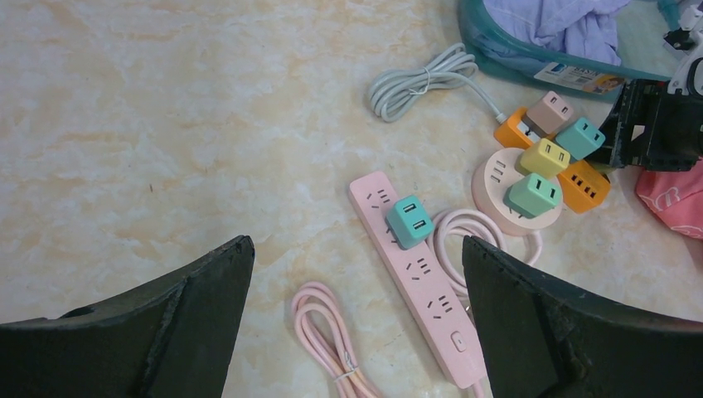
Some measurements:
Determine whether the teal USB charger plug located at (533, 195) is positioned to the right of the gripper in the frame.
Yes.
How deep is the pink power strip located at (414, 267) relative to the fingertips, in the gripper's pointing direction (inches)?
3.9 inches.
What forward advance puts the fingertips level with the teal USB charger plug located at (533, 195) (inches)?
About 6.6 inches, forward only.
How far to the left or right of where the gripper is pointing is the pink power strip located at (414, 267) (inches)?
Maybe 2.2 inches to the right.
